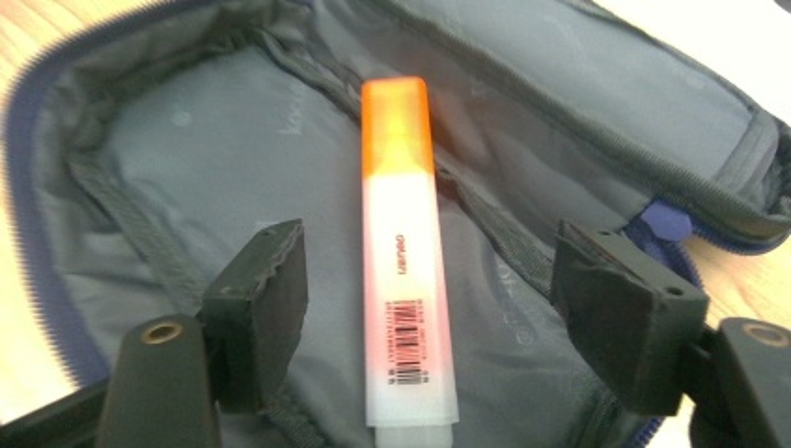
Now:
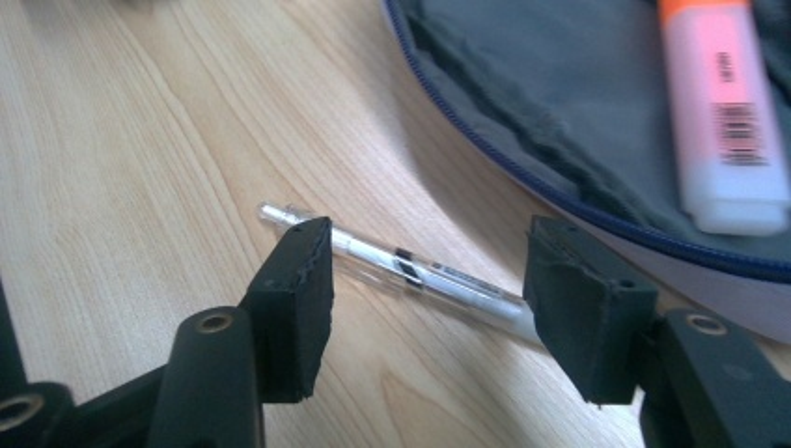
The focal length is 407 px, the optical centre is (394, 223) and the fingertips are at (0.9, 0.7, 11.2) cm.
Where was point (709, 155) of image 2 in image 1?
[379, 370]
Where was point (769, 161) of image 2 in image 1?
[430, 375]
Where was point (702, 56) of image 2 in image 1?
[385, 240]
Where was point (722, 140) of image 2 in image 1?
[391, 351]
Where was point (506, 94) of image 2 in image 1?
[204, 282]
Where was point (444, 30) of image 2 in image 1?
[145, 199]
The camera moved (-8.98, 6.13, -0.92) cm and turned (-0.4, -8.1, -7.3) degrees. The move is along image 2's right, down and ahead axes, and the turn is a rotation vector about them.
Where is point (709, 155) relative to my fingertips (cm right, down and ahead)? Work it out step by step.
In image 1: (379, 370)
Lens distortion: small
Without the rotation = (379, 370) rotated by (0.4, 8.1, 7.3) degrees = (418, 368)
Disparity in x = 418 - 709 = -291 px
Pixels from centre = 418 - 394 = 24 px
Depth = (focal length * move right - pixels from centre * move ahead) / disparity = (407 * (-8.98) - 24 * (-0.92)) / (-291) = (-3654.86 - (-22.08)) / (-291) = -3632.78 / (-291) = 12.5 cm
Right of the camera = (x - centre x) * depth / focal length = (709 - 394) * 12.5 / 407 = 9.7 cm
Down from the camera = (y - centre y) * depth / focal length = (155 - 223) * 12.5 / 407 = -2.1 cm
From the fingertips = (right, down, depth) - fingertips = (9.7, -2.1, 12.5) - (0.9, 0.7, 11.2) = (8.8, -2.8, 1.3) cm
Between the fingers? no
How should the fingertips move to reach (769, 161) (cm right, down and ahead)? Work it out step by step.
In image 1: (430, 375)
Lens distortion: small
Without the rotation = (430, 375) rotated by (0.4, 8.1, 7.3) degrees = (469, 382)
Disparity in x = 469 - 769 = -300 px
Pixels from centre = 469 - 394 = 75 px
Depth = (focal length * move right - pixels from centre * move ahead) / disparity = (407 * (-8.98) - 75 * (-0.92)) / (-300) = (-3654.86 - (-69)) / (-300) = -3585.86 / (-300) = 12.0 cm
Right of the camera = (x - centre x) * depth / focal length = (769 - 394) * 12.0 / 407 = 11.1 cm
Down from the camera = (y - centre y) * depth / focal length = (161 - 223) * 12.0 / 407 = -1.8 cm
From the fingertips = (right, down, depth) - fingertips = (11.1, -1.8, 12.0) - (0.9, 0.7, 11.2) = (10.2, -2.5, 0.8) cm
Between the fingers? no
